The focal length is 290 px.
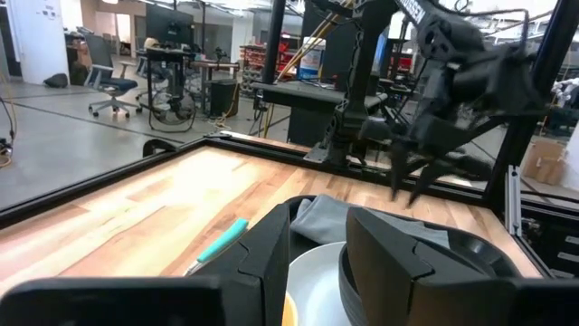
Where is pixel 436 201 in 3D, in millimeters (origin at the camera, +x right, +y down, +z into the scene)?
(323, 80, 653)

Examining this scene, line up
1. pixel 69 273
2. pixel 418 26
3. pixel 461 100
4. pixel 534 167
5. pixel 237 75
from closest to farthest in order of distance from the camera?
1. pixel 69 273
2. pixel 461 100
3. pixel 418 26
4. pixel 534 167
5. pixel 237 75

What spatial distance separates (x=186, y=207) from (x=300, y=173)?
0.300 m

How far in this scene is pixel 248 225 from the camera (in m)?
0.465

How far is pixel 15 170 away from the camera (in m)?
2.378

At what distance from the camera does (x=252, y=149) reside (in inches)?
31.23

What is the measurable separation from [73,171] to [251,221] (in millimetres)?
2723

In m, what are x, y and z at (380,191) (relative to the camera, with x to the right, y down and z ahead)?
(0.201, 0.059, 0.669)

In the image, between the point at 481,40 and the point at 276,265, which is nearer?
the point at 276,265

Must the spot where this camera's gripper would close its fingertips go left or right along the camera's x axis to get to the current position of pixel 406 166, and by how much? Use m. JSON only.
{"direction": "right", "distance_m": 0.153}

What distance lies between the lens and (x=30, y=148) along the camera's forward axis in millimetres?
2824

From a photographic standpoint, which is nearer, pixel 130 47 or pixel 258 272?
pixel 258 272

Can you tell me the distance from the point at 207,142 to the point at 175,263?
1.615ft

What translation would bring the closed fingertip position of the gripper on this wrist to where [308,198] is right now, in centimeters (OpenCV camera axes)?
(1.9, 4.1, 42.6)

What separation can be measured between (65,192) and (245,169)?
0.342 m

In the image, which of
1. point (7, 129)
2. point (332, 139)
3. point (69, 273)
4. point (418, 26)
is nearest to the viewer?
point (69, 273)

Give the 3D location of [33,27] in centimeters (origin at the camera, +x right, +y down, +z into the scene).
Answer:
(-408.4, -218.2, 459.0)

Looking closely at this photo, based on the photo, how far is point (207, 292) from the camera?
1.37 inches

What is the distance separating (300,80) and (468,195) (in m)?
0.928

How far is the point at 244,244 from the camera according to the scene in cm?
7.3

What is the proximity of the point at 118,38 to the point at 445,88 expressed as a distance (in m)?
5.870

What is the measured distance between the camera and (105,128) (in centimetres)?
367.2

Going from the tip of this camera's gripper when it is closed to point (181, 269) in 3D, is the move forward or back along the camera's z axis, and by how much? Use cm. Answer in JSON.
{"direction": "forward", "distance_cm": 24.7}

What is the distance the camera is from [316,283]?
34.1 centimetres

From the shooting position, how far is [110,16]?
4.782m

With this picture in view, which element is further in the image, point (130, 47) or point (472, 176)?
point (130, 47)

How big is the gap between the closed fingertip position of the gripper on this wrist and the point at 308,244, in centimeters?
34.0
